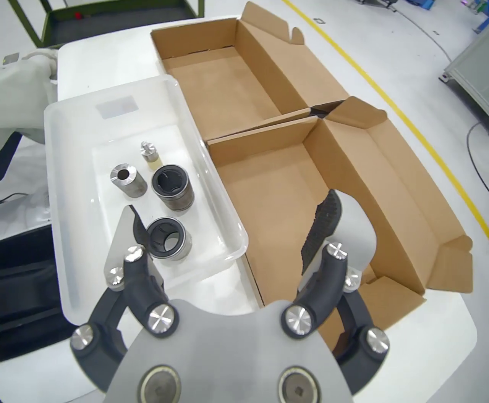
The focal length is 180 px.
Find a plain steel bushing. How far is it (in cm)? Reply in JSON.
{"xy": [128, 179], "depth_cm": 26.4}
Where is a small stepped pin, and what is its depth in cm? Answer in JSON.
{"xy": [149, 152], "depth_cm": 28.9}
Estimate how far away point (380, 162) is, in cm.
38.4
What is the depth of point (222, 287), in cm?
27.4
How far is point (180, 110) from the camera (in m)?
0.306
